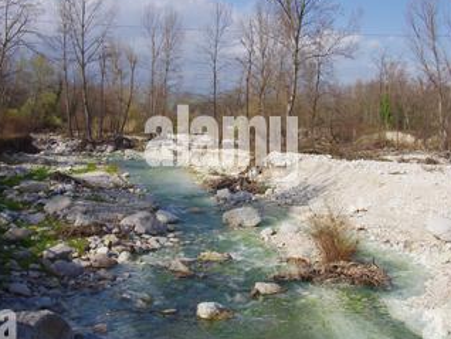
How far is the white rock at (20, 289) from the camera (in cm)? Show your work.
Opposite edges: (7, 286), (31, 291)
True span ≈ 36.0 cm
Span in pixels = √((31 - 7)² + (291 - 286)²) = 25 px
Focal length ≈ 510 px
Depth = focal length × true span / span in pixels = 510 × 36.0 / 25 = 734.4 cm
